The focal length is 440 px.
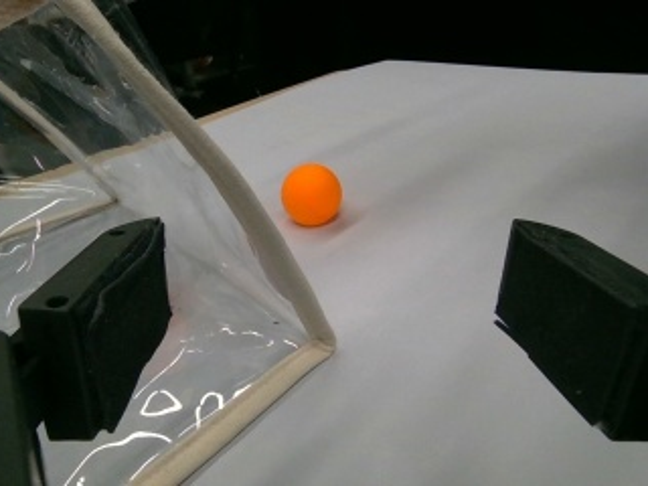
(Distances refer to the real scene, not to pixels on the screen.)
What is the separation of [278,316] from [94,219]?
193mm

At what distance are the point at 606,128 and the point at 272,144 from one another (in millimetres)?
303

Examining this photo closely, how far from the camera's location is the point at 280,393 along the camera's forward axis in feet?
0.584

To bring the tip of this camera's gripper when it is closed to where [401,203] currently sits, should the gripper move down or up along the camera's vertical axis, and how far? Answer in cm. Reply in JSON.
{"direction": "up", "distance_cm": 2.9}

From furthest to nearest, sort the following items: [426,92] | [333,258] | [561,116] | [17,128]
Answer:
1. [426,92]
2. [561,116]
3. [17,128]
4. [333,258]

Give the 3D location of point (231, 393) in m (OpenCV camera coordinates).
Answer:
(-0.039, 0.063, 0.183)

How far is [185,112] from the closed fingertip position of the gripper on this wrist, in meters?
0.065

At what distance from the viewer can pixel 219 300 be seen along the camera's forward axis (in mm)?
234

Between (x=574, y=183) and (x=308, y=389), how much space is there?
24.9 centimetres

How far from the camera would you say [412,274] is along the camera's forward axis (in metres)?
0.241

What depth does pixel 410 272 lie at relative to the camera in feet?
0.800

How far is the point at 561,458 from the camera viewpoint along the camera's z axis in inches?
5.95

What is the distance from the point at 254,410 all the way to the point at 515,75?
567 millimetres

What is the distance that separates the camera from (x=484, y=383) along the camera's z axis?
0.179 m

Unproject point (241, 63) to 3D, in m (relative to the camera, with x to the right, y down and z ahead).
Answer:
(-0.321, -0.697, 1.694)

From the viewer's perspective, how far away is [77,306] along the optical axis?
2.71 inches

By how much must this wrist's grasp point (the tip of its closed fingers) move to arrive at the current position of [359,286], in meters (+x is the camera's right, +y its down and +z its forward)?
(0.014, 0.021, 0.124)

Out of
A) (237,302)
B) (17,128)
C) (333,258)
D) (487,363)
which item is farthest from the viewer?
(17,128)

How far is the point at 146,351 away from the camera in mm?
89

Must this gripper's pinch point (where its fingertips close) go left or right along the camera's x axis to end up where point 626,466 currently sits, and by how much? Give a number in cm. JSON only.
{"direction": "right", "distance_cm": 9.4}

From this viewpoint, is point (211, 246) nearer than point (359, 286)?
No

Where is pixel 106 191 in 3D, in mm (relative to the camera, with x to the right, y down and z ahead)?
(-176, -42, 347)

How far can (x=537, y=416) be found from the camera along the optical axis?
0.541ft

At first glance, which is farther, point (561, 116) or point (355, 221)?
point (561, 116)

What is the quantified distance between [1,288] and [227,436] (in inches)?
7.63

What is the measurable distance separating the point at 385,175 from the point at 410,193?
0.122 feet

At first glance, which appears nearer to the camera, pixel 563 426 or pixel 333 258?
pixel 563 426
